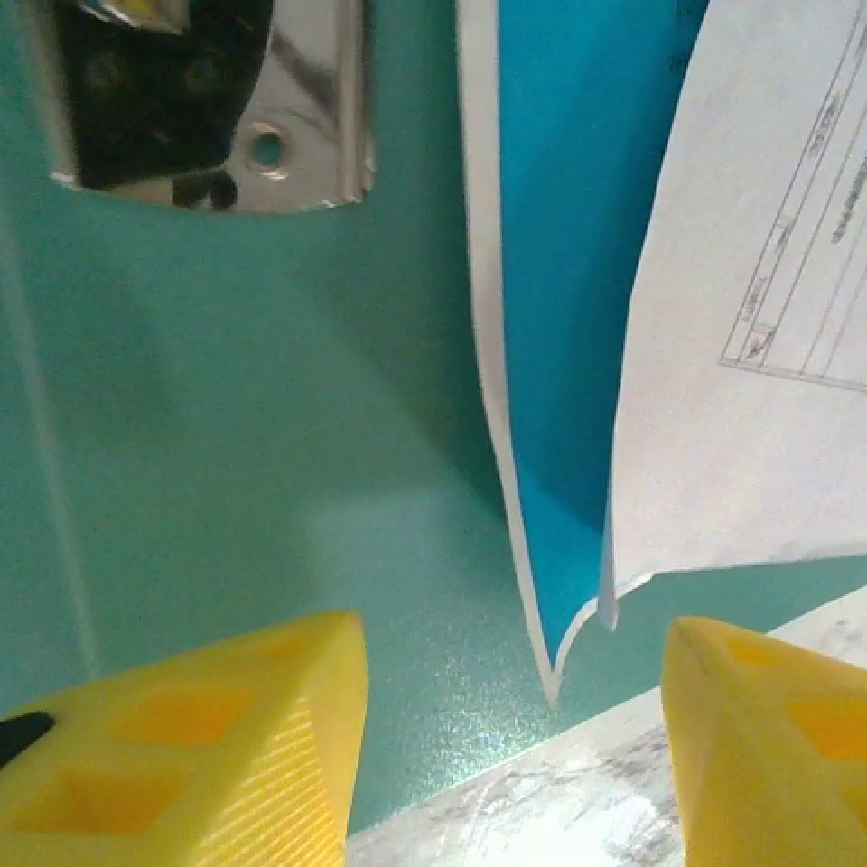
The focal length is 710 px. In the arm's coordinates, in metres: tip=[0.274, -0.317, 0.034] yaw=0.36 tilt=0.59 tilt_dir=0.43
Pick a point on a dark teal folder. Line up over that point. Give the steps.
Dark teal folder: at (170, 452)
Where the gripper would land: (439, 563)
Offset right in the picture ≈ -0.034 m
Offset up in the picture ≈ 0.030 m
Picture right, in the arm's axes = (cos(yaw), sin(yaw)) = (cos(0.36), sin(0.36)) = (0.936, 0.352)
Picture up, in the arm's axes = (-sin(yaw), cos(yaw)) = (-0.352, 0.936)
Move = offset right × picture right + offset up × picture up = -0.034 × (0.936, 0.352) + 0.030 × (-0.352, 0.936) = (-0.042, 0.016) m
New position = tip + move = (0.274, -0.317) + (-0.042, 0.016) = (0.232, -0.301) m
Distance to move = √((-0.042)² + 0.016²) = 0.045 m
Lined up before moving (within 0.02 m)? 0.045 ≥ 0.02, so no
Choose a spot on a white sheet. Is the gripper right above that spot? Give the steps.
White sheet: at (784, 362)
Where the gripper would land: (439, 563)
Offset right in the picture ≈ 0.074 m
Offset up in the picture ≈ 0.019 m
Picture right, in the arm's axes = (cos(yaw), sin(yaw)) = (cos(0.36), sin(0.36)) = (0.936, 0.352)
Picture up, in the arm's axes = (-sin(yaw), cos(yaw)) = (-0.352, 0.936)
Move = offset right × picture right + offset up × picture up = 0.074 × (0.936, 0.352) + 0.019 × (-0.352, 0.936) = (0.063, 0.044) m
New position = tip + move = (0.274, -0.317) + (0.063, 0.044) = (0.337, -0.273) m
Distance to move = √(0.063² + 0.044²) = 0.077 m
Lined up (within 0.02 m)? 0.077 ≥ 0.02, so no
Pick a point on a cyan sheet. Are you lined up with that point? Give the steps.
Cyan sheet: at (568, 326)
Where the gripper would land: (439, 563)
Offset right in the picture ≈ 0.023 m
Offset up in the picture ≈ 0.035 m
Picture right, in the arm's axes = (cos(yaw), sin(yaw)) = (cos(0.36), sin(0.36)) = (0.936, 0.352)
Picture up, in the arm's axes = (-sin(yaw), cos(yaw)) = (-0.352, 0.936)
Move = offset right × picture right + offset up × picture up = 0.023 × (0.936, 0.352) + 0.035 × (-0.352, 0.936) = (0.009, 0.041) m
New position = tip + move = (0.274, -0.317) + (0.009, 0.041) = (0.283, -0.276) m
Distance to move = √(0.009² + 0.041²) = 0.042 m
Lined up (within 0.02 m)? 0.042 ≥ 0.02, so no
